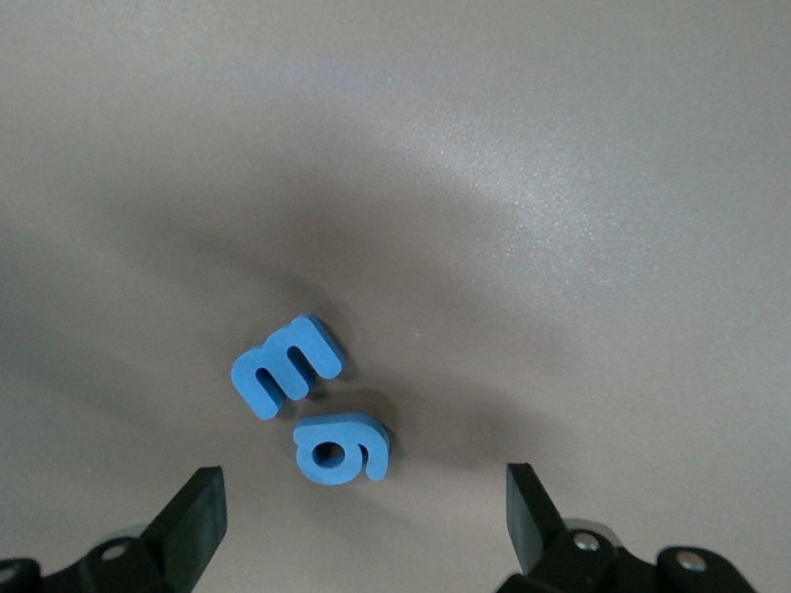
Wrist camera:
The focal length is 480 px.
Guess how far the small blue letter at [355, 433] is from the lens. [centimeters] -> 16.6 centimeters
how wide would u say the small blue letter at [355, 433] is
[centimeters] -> 3.3 centimeters
